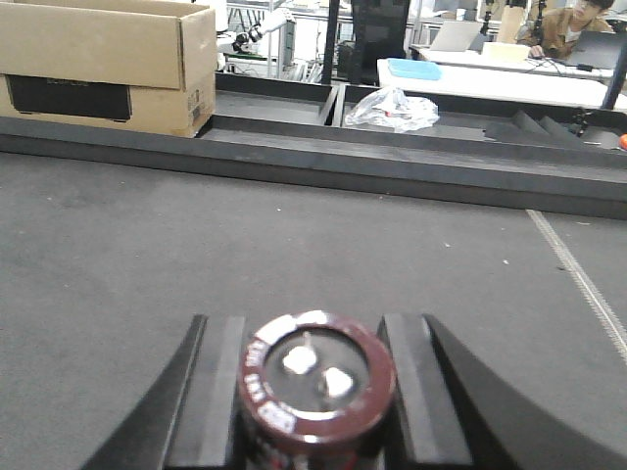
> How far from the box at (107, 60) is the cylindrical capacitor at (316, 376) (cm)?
about 96.4 cm
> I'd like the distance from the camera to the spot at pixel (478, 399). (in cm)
about 8.0 cm
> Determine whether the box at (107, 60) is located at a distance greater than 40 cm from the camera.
yes
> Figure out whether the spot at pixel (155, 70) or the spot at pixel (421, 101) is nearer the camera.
the spot at pixel (155, 70)
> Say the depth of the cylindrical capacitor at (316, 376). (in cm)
about 8.8 cm
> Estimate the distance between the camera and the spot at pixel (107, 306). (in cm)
about 62.7 cm
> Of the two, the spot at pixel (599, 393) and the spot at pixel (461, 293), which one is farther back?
the spot at pixel (461, 293)
